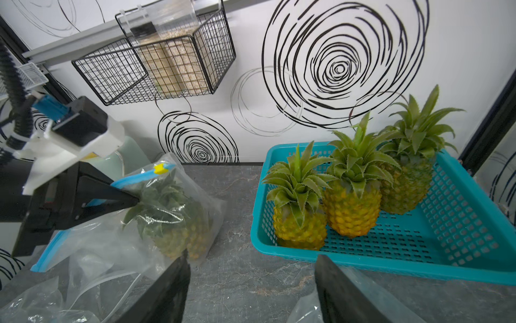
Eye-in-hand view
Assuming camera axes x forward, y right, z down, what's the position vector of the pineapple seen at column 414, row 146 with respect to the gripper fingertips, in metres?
0.178, 0.246, -0.071
